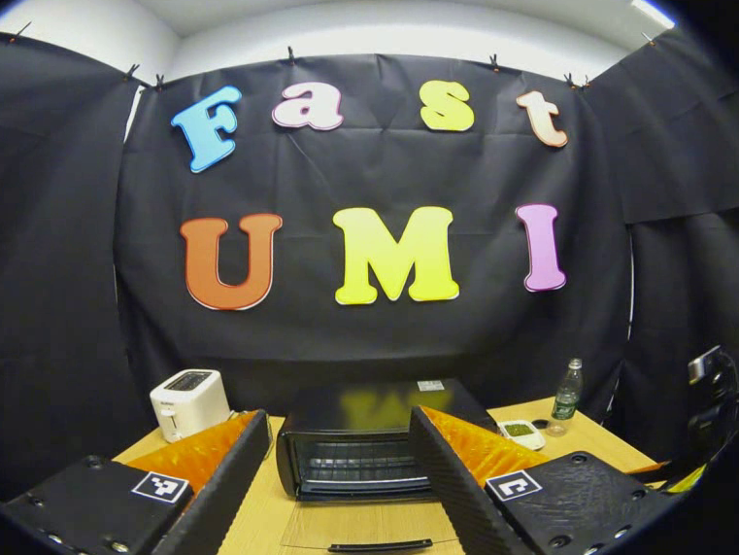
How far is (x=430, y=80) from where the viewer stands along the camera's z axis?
799 mm

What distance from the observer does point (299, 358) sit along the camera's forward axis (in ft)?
2.393

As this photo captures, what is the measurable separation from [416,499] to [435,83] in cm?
120.3

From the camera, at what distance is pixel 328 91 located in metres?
0.779

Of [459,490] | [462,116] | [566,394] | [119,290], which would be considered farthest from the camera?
[462,116]

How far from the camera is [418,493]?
37.0 centimetres

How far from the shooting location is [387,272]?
0.768 metres

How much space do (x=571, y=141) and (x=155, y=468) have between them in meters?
1.194

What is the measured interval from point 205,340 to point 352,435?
1.792ft

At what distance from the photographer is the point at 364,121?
787 millimetres

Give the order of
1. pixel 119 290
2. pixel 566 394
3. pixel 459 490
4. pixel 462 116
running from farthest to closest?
pixel 462 116
pixel 119 290
pixel 566 394
pixel 459 490

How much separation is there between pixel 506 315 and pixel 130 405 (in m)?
1.124

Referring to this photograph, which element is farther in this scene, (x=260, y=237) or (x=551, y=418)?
(x=260, y=237)

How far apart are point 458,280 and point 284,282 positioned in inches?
17.52

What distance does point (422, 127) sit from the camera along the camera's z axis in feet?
2.598

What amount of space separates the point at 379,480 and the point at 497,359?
515 mm

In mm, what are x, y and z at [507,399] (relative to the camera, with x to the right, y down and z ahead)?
(414, 403, 783)

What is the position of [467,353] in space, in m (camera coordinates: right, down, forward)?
(0.261, 0.224, 0.765)

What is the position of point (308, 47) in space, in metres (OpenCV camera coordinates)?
(-0.195, -0.965, 0.819)

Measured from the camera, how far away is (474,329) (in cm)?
76.6

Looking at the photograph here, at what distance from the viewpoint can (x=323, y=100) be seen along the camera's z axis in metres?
0.780

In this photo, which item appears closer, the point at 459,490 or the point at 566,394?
the point at 459,490
